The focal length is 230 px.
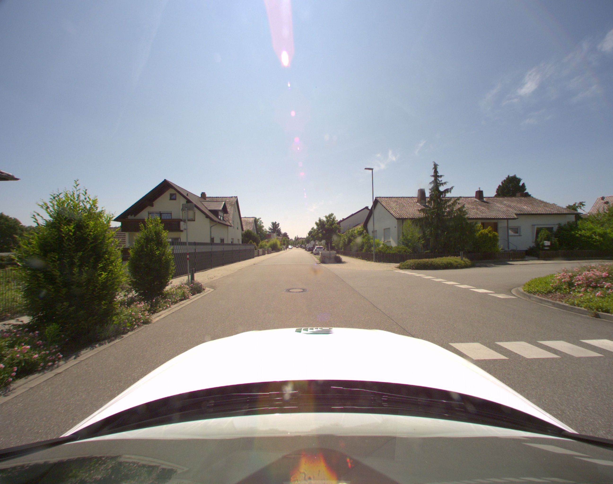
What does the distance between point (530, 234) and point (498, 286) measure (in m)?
21.5

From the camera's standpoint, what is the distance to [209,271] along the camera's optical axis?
51.8 ft

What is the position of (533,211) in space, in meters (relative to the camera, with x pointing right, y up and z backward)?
(22.26, 2.88, -22.97)

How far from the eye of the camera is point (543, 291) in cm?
663

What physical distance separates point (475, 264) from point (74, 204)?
65.7 feet

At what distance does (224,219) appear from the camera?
32.1 m

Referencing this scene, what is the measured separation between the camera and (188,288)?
7401 mm

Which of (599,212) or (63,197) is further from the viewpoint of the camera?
(599,212)

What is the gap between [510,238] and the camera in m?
23.1

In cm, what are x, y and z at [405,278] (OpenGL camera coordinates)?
(473, -184, -1142)

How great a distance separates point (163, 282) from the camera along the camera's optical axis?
6.44 meters

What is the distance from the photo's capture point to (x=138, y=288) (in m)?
6.30

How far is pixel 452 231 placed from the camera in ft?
61.2

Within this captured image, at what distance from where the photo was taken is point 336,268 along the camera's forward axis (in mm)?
16307

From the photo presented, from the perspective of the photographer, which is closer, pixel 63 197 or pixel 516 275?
pixel 63 197

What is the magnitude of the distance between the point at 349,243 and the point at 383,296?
25885mm

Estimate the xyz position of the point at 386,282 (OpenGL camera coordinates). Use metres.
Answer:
(3.13, -1.68, -9.43)

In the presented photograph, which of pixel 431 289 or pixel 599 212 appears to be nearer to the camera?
pixel 431 289

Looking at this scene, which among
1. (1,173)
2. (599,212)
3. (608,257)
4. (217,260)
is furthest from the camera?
(599,212)

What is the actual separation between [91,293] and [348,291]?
6320mm

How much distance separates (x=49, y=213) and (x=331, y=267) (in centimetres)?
1454

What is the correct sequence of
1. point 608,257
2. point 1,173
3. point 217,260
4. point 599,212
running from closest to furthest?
1. point 1,173
2. point 217,260
3. point 608,257
4. point 599,212

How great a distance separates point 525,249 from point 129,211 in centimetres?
4032
